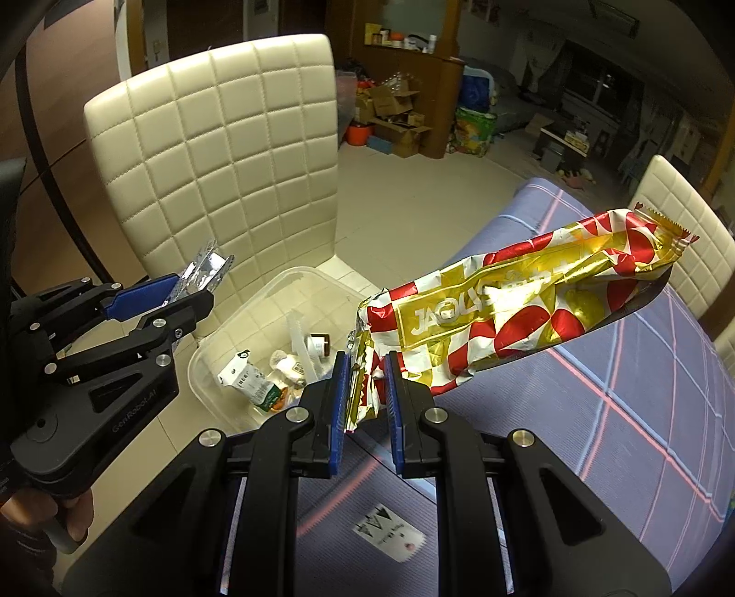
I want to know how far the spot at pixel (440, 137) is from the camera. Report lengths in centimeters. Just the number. 196.0
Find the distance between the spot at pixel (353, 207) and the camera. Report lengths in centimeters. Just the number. 158.1
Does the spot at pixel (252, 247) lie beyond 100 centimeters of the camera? no
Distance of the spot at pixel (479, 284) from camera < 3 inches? no
